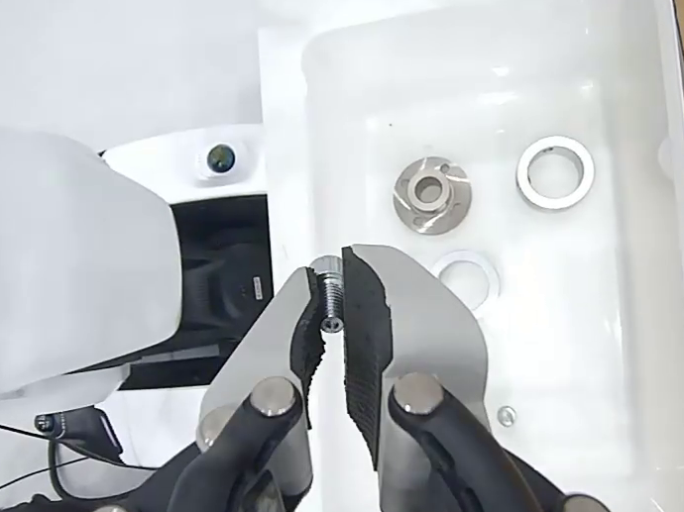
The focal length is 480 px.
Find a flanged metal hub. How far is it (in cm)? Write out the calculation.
Position in the image: (435, 195)
Opposite edges: (394, 196), (471, 196)
Size in pixels = 471 - 394 = 77 px
Real size ≈ 5.6 cm
Depth = focal length · real size / size in pixels = 480 · 5.6 / 77 = 34.9 cm
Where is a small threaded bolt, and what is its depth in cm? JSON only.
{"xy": [329, 293], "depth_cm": 12.6}
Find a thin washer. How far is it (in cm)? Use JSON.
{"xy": [469, 274], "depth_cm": 33.7}
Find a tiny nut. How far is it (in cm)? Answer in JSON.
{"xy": [507, 414], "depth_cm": 32.7}
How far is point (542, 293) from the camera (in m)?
0.32
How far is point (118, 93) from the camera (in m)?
1.25
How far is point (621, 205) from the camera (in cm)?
31.0
